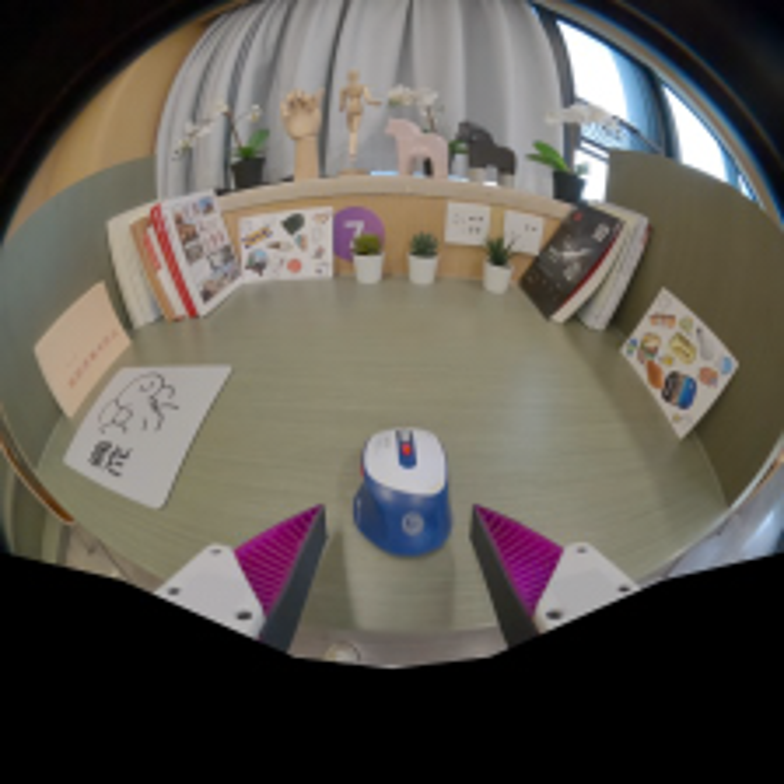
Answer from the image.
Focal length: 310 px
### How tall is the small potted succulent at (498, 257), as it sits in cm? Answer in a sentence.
It's 9.7 centimeters tall.

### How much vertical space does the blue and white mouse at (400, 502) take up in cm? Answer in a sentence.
I'd say 4.0 centimeters.

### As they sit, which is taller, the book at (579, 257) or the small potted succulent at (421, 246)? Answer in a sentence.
The book is taller.

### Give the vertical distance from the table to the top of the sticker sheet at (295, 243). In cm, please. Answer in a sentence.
Its top is 12.9 centimeters up.

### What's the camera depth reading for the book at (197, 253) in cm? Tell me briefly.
Looks like 43.9 centimeters.

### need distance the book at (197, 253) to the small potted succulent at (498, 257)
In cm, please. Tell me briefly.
Roughly 57.1 centimeters.

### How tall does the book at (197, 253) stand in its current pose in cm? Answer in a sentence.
I'd say 21.8 centimeters.

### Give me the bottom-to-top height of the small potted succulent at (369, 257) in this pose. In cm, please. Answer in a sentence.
It stands 8.3 centimeters high.

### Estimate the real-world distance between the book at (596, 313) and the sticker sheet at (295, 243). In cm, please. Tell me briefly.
Close to 59.7 centimeters.

